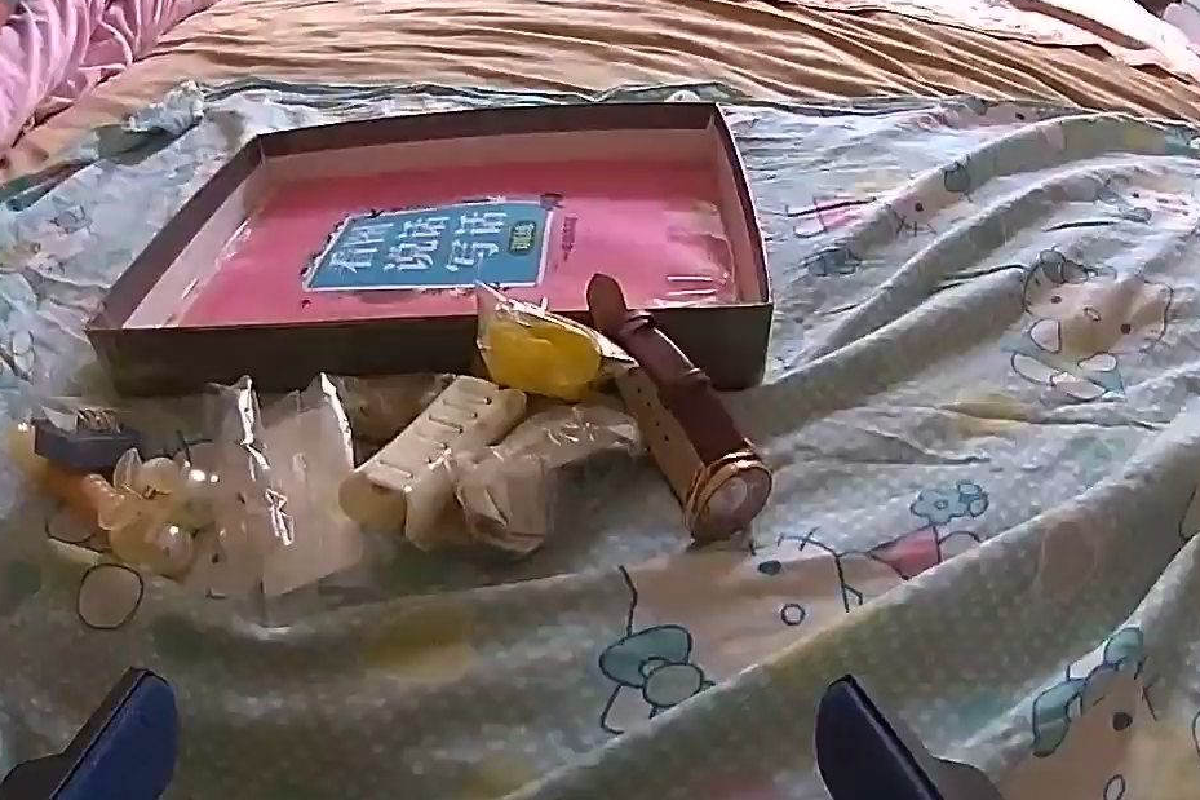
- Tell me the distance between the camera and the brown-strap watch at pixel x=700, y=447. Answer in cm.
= 24.0
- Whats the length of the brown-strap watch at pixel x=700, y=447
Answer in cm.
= 8.2
